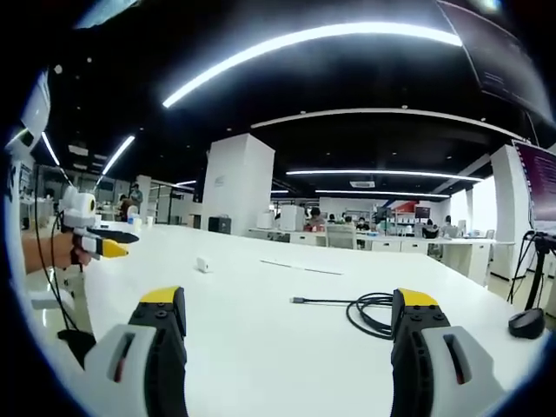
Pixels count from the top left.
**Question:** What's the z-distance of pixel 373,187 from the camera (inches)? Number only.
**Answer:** 208.4

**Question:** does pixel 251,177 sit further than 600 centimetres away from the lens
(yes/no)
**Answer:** no

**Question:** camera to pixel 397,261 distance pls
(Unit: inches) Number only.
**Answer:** 27.9

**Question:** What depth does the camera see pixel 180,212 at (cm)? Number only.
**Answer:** 505.8

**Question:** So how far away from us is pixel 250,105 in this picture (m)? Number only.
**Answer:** 2.651

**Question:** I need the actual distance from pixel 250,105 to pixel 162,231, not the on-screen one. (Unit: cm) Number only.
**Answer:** 246.0

